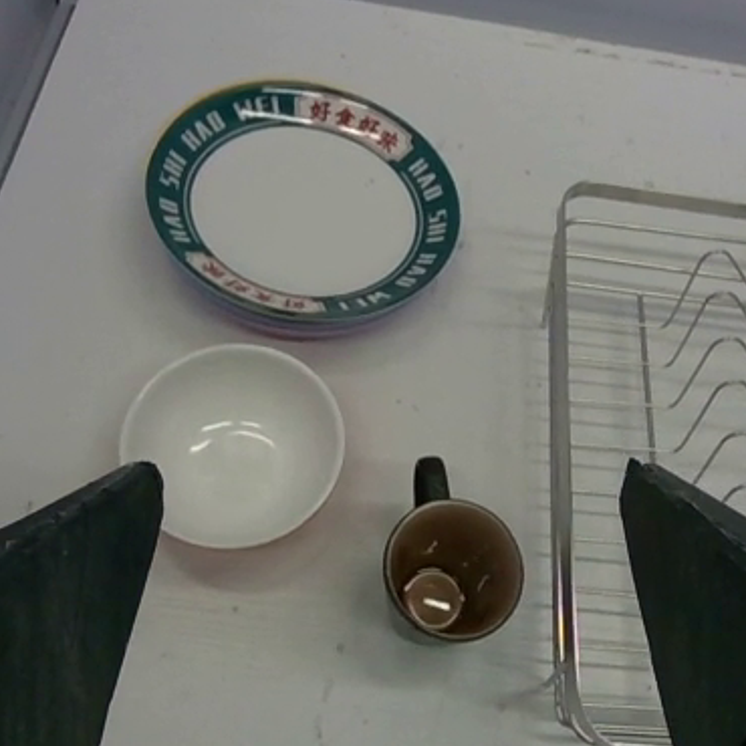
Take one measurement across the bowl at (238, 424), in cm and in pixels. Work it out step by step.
True span: about 11.3 cm
Edges: (185, 358), (290, 532)
Span in the image = sqrt((290 - 185)^2 + (532 - 358)^2) = 203 px
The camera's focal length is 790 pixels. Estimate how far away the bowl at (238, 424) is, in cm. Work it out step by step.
Distance = focal length * true span / span in the image = 790 * 11.3 / 203 = 44.0 cm
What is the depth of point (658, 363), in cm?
54.2
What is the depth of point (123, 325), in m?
0.500
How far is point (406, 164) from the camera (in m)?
0.551
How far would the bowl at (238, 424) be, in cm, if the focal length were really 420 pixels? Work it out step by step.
Distance = focal length * true span / span in the image = 420 * 11.3 / 203 = 23.4 cm
